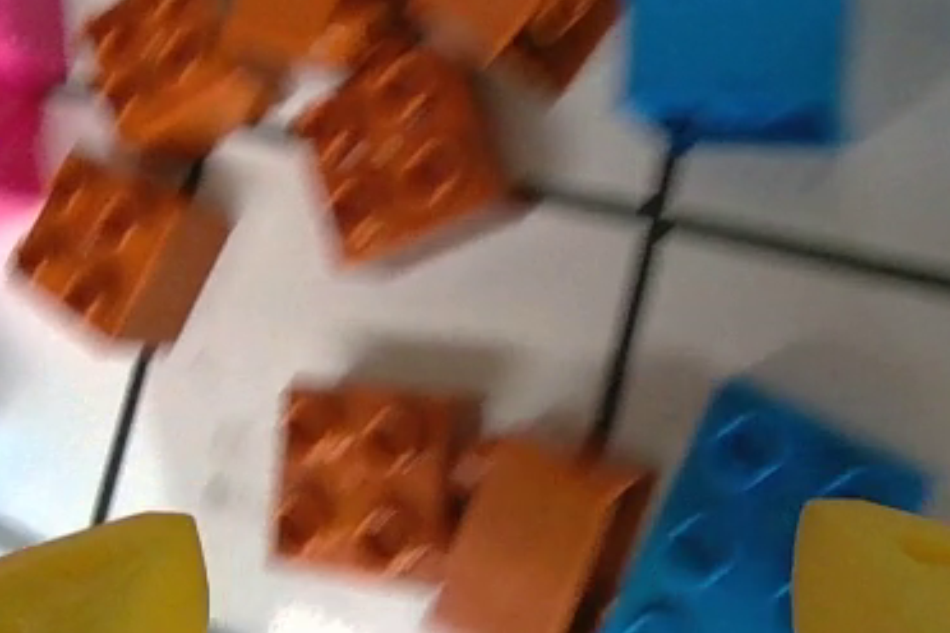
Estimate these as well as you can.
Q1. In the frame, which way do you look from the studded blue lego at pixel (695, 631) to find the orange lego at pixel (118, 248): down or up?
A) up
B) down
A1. A

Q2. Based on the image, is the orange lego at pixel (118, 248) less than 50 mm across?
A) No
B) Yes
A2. B

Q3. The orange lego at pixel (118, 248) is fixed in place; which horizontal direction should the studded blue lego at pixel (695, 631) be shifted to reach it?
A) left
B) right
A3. A

